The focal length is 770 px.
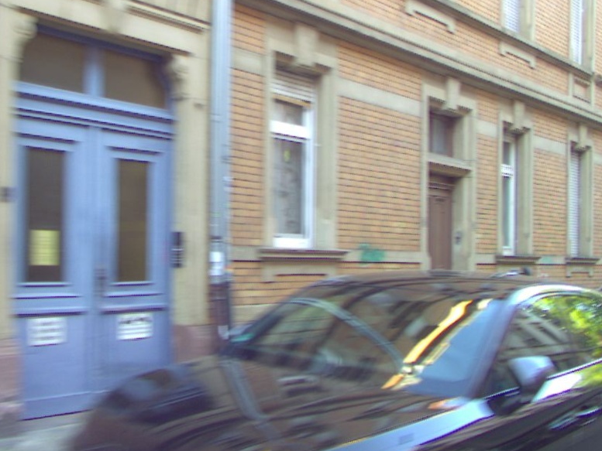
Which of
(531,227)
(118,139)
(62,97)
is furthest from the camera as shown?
(531,227)

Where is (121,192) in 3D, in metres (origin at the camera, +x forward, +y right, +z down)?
(8.34, -1.96, -0.36)

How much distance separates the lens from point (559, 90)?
1488 centimetres

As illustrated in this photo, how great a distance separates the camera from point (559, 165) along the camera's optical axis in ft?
50.5

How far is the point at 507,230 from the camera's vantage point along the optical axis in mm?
14667

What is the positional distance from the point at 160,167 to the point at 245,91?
51.3 inches

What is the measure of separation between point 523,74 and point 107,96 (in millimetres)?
8880

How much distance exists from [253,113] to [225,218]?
127 cm

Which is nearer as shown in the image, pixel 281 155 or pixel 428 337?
pixel 428 337

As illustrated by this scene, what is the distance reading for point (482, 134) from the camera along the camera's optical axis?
1270cm

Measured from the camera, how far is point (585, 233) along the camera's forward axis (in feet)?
55.6

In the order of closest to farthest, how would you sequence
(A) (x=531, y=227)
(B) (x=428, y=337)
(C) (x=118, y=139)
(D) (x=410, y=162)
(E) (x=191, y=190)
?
(B) (x=428, y=337)
(C) (x=118, y=139)
(E) (x=191, y=190)
(D) (x=410, y=162)
(A) (x=531, y=227)

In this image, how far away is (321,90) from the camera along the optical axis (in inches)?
379

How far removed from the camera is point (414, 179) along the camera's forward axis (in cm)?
1118

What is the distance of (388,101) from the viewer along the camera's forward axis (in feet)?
34.9

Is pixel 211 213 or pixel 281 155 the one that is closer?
pixel 211 213

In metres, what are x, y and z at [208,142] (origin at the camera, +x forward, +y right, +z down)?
(7.80, -0.93, -0.80)

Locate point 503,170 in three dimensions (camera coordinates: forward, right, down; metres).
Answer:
(13.43, 3.11, -0.82)

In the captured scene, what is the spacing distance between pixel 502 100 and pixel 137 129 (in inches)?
304

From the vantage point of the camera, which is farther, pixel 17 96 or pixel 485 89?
pixel 485 89

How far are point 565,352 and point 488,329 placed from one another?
665 mm

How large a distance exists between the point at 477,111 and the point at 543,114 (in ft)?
8.45

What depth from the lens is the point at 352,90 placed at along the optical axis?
9.96 meters
